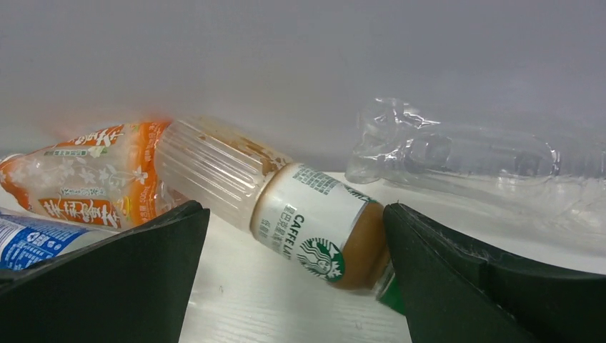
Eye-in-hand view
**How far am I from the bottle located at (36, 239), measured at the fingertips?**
172 millimeters.

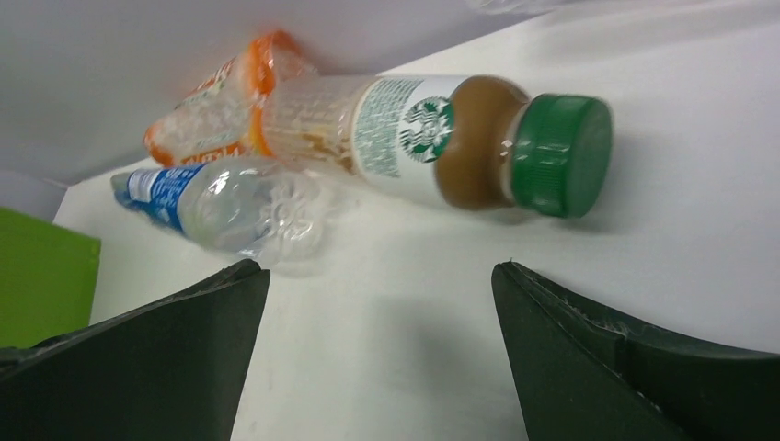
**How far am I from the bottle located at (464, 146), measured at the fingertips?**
54 millimeters.

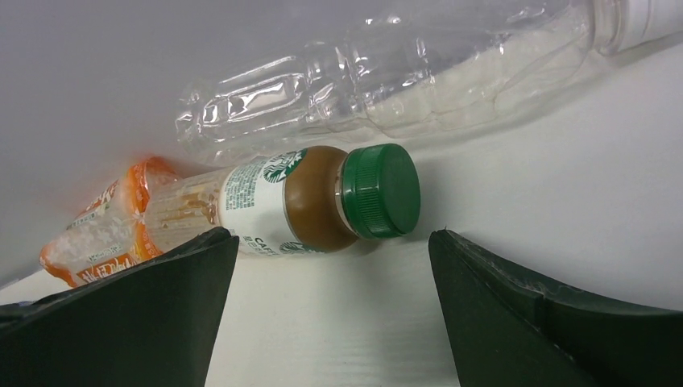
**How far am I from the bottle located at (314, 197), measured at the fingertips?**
18 millimeters.

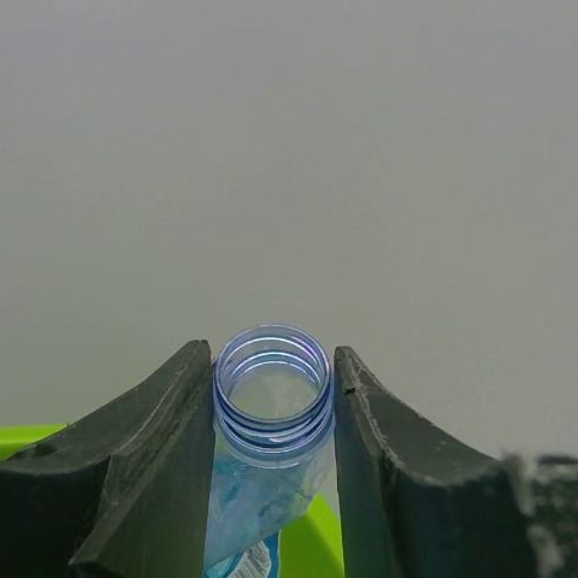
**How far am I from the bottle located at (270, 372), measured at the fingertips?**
12 millimeters.

